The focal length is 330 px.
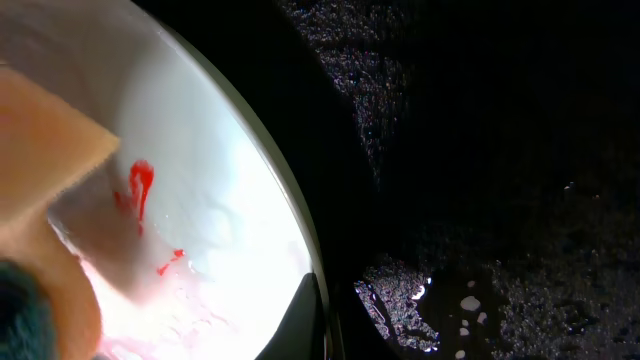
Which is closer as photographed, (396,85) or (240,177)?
(396,85)

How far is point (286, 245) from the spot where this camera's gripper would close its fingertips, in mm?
18

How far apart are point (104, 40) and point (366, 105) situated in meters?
0.076

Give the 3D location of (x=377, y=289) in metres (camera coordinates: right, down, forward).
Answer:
(0.019, 0.034, 0.100)

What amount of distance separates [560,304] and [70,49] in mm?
154

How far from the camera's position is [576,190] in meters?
0.073

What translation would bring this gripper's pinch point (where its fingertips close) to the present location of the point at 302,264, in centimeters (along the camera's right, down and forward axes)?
(-0.4, -0.8, 0.6)

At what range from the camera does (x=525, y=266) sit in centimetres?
8.3

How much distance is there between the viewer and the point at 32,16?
0.092m

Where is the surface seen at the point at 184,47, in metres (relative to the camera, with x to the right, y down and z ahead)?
(-0.035, -0.035, 0.086)

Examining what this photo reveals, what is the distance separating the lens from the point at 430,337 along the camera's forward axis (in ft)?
0.333

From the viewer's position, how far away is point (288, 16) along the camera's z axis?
0.076m

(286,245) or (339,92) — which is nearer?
(339,92)

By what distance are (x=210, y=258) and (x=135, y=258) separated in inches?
1.36

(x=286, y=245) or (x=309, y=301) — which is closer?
(x=309, y=301)

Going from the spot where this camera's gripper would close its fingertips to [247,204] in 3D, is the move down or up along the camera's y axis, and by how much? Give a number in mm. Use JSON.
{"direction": "up", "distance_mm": 27}

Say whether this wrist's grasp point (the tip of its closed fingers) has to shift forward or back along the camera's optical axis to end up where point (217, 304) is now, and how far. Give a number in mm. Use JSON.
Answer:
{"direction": "forward", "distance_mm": 25}

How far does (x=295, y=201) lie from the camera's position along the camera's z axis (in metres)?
0.092

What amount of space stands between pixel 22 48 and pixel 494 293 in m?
0.155

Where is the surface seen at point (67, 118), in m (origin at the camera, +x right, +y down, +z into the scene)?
(-0.077, -0.019, 0.100)

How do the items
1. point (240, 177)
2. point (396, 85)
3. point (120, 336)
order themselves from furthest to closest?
point (120, 336) → point (240, 177) → point (396, 85)

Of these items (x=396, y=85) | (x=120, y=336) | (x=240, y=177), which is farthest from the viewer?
(x=120, y=336)

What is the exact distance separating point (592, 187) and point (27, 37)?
6.10 inches

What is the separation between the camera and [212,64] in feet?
0.282

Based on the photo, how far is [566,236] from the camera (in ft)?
0.253

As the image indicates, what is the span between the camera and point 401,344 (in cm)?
10.6

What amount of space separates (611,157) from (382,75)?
52 mm
